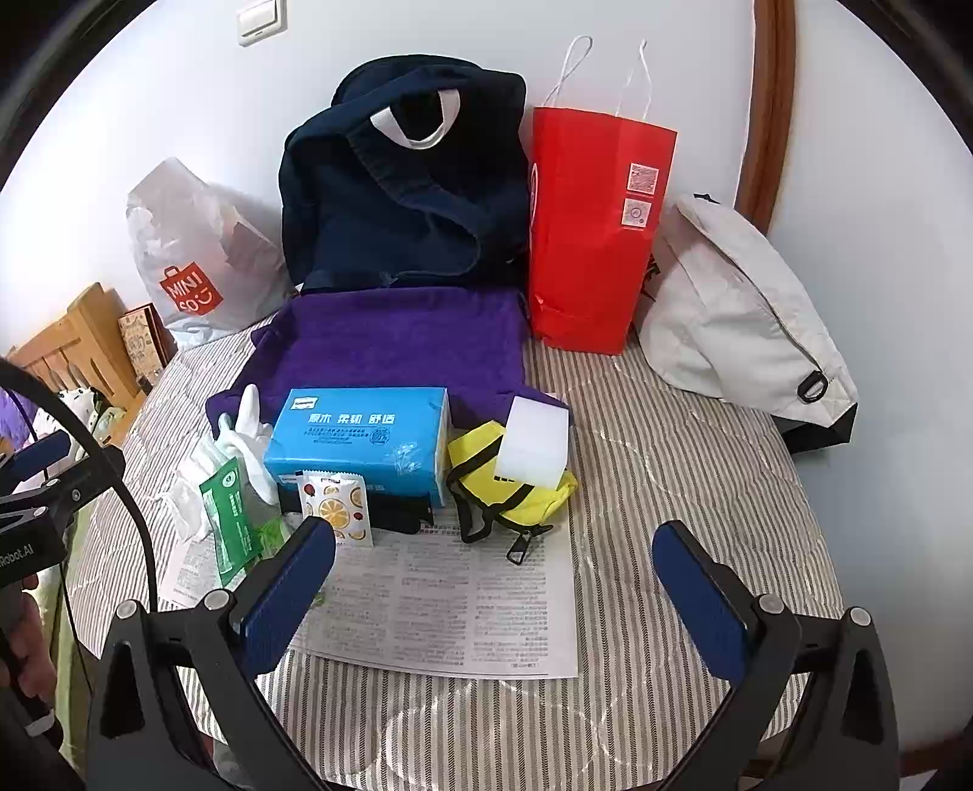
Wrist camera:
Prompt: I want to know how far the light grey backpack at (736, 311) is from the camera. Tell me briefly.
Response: About 29.0 centimeters from the camera.

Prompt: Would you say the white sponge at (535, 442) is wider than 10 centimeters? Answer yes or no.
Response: No.

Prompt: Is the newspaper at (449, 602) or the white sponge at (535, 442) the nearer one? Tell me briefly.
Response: It looks like the newspaper is nearer.

